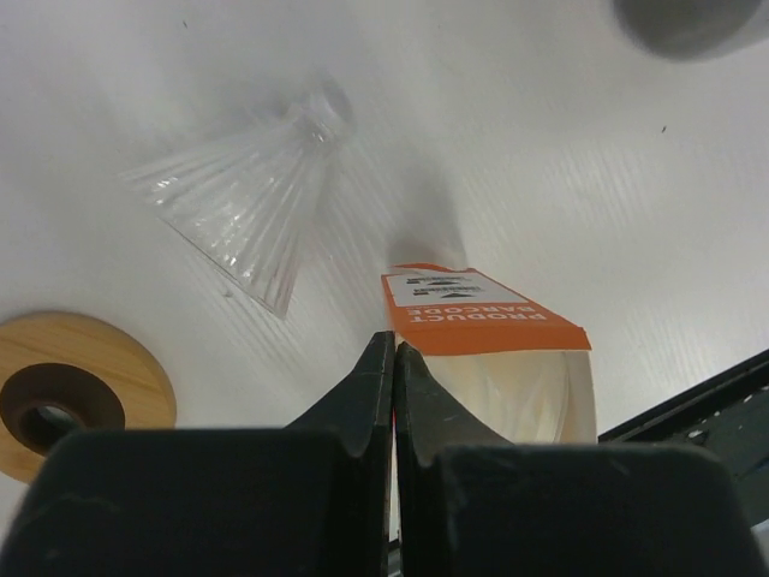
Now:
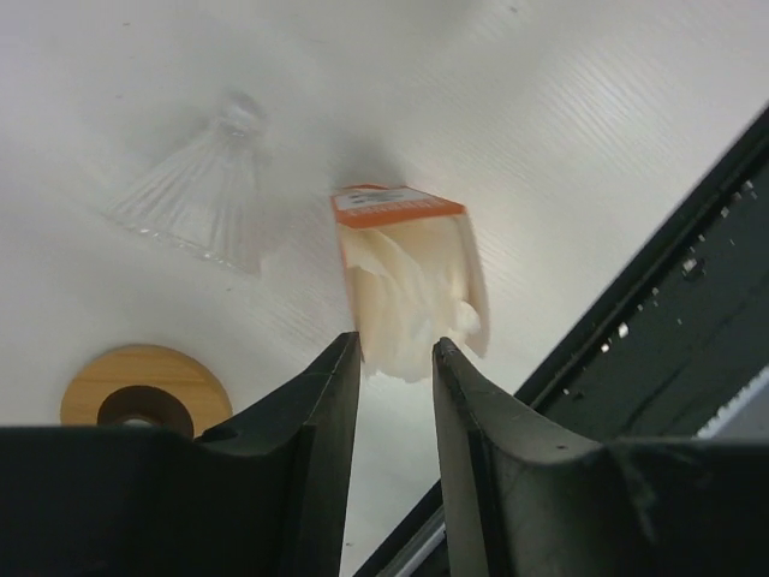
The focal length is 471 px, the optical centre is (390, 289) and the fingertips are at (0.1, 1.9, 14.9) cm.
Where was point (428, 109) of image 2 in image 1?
[530, 196]
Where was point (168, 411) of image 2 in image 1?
[101, 407]
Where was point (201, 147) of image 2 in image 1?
[271, 137]
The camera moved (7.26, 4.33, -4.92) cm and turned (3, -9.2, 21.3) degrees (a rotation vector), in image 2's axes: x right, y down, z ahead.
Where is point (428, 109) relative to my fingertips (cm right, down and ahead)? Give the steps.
In image 1: (530, 196)
Lens distortion: small
Without the rotation = (530, 196) rotated by (-3, 9.2, -21.3) degrees = (571, 156)
Disparity in x = 571 - 428 = 143 px
Pixels from centre = 571 - 390 = 181 px
Depth = (focal length * move right - pixels from centre * move ahead) / disparity = (471 * 7.26 - 181 * (-4.92)) / 143 = (3419.46 - (-890.52)) / 143 = 4309.98 / 143 = 30.1 cm
Right of the camera = (x - centre x) * depth / focal length = (428 - 390) * 30.1 / 471 = 2.4 cm
Down from the camera = (y - centre y) * depth / focal length = (109 - 289) * 30.1 / 471 = -11.5 cm
Offset = (right, down, depth) - fingertips = (2.4, -11.5, 30.1) - (0.1, 1.9, 14.9) = (2.3, -13.4, 15.2) cm
Between the fingers? no
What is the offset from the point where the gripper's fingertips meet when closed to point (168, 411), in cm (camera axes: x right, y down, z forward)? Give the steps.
In image 1: (101, 407)
Lens distortion: small
Without the rotation = (101, 407) rotated by (-3, 9.2, -21.3) degrees = (252, 503)
Disparity in y = 503 - 411 = 92 px
Pixels from centre = 503 - 289 = 214 px
Depth = (focal length * move down - pixels from centre * move ahead) / disparity = (471 * 4.33 - 214 * (-4.92)) / 92 = (2039.43 - (-1052.88)) / 92 = 3092.31 / 92 = 33.6 cm
Right of the camera ≈ -16.0 cm
Down from the camera ≈ 8.8 cm
Offset = (right, down, depth) - fingertips = (-16.0, 8.8, 33.6) - (0.1, 1.9, 14.9) = (-16.1, 6.9, 18.7) cm
Between the fingers? no
